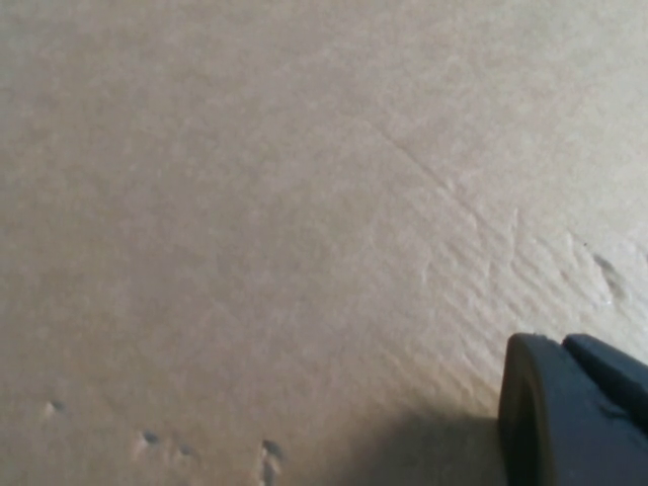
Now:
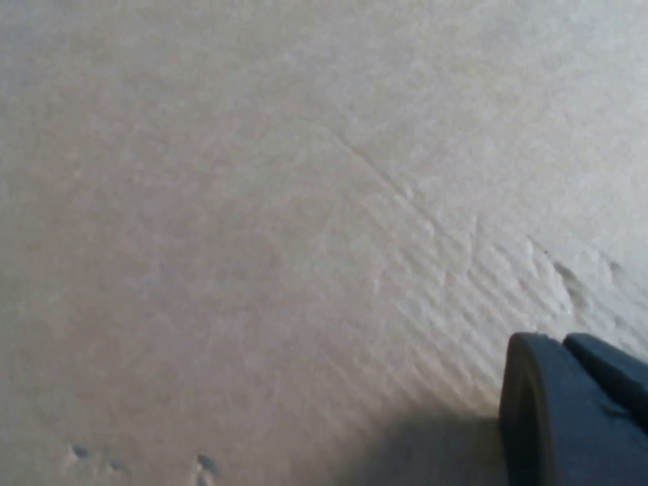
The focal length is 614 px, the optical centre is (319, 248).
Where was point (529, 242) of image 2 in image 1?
[568, 234]
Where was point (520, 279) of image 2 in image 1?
[562, 271]
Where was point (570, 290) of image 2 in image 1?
[609, 281]
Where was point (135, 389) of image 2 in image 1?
[199, 377]
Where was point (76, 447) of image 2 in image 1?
[146, 433]
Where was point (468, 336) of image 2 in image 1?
[514, 326]
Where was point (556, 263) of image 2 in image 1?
[595, 255]
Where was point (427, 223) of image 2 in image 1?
[470, 215]
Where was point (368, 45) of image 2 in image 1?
[404, 40]
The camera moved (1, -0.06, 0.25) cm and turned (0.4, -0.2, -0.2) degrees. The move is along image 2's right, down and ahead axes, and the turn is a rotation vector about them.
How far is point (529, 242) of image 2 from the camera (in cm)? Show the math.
Match in image 1: (568, 234)
Lens distortion: small
With the camera's turn undone = (568, 234) rotated by (-0.4, 0.2, 0.2) degrees = (571, 239)
Parallax in x = 571 - 529 = 42 px
Pixels from centre = 571 - 319 = 252 px
Depth = (focal length * move right - pixels from centre * move ahead) / parallax = (614 * 1 - 252 * 0.25) / 42 = (614 - 63) / 42 = 551 / 42 = 13.1 cm
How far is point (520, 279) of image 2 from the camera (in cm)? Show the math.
Match in image 1: (562, 271)
Lens distortion: small
With the camera's turn undone = (562, 271) rotated by (-0.4, 0.2, 0.2) degrees = (564, 276)
Parallax in x = 564 - 520 = 44 px
Pixels from centre = 564 - 319 = 245 px
Depth = (focal length * move right - pixels from centre * move ahead) / parallax = (614 * 1 - 245 * 0.25) / 44 = (614 - 61.25) / 44 = 552.75 / 44 = 12.6 cm
